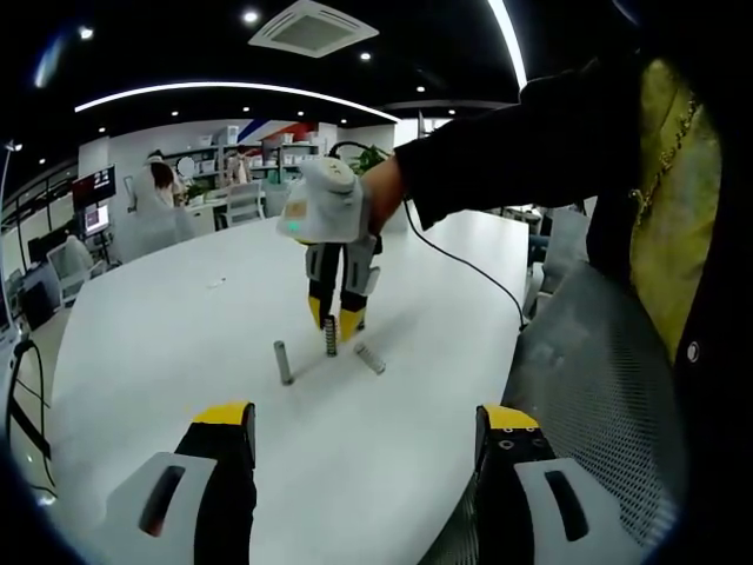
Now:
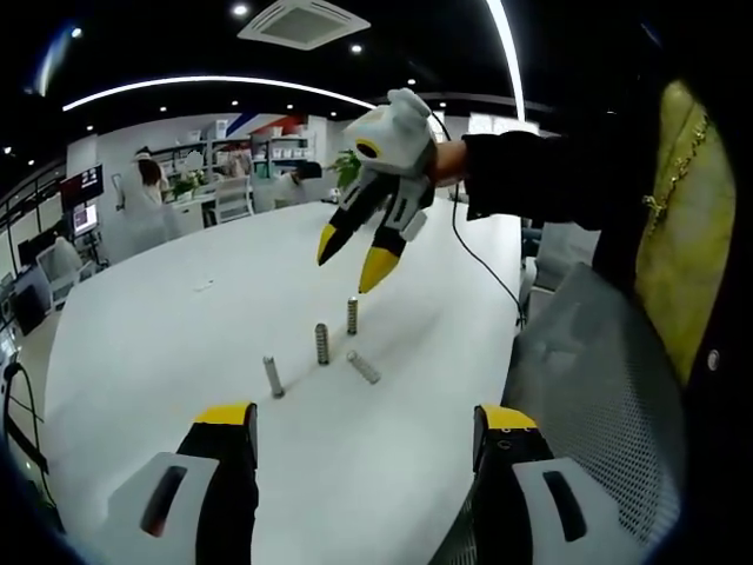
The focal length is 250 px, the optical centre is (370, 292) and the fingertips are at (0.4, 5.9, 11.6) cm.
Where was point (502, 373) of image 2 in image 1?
[504, 374]
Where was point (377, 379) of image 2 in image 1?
[383, 370]
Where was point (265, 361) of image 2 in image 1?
[275, 347]
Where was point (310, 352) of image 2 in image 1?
[318, 342]
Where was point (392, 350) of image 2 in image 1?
[398, 343]
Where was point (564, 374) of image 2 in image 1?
[562, 375]
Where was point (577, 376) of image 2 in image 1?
[574, 376]
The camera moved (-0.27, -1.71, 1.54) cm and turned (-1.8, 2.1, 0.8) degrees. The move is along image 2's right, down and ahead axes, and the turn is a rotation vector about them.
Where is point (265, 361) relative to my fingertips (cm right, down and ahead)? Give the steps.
Same point in image 1: (275, 347)
Lens distortion: too large to triangulate
Depth ≈ 22.6 cm
Right of the camera ≈ -10.5 cm
Down from the camera ≈ 6.9 cm
Offset = (right, down, depth) - fingertips = (-10.5, 6.9, 22.6) - (0.4, 5.9, 11.6) = (-10.9, 1.0, 11.0) cm
Between the fingers? no
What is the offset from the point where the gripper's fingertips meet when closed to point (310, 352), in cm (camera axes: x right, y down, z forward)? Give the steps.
Same point in image 1: (318, 342)
Lens distortion: too large to triangulate
Depth ≈ 32.4 cm
Right of the camera ≈ -8.2 cm
Down from the camera ≈ 8.1 cm
Offset = (right, down, depth) - fingertips = (-8.2, 8.1, 32.4) - (0.4, 5.9, 11.6) = (-8.6, 2.2, 20.8) cm
Between the fingers? no
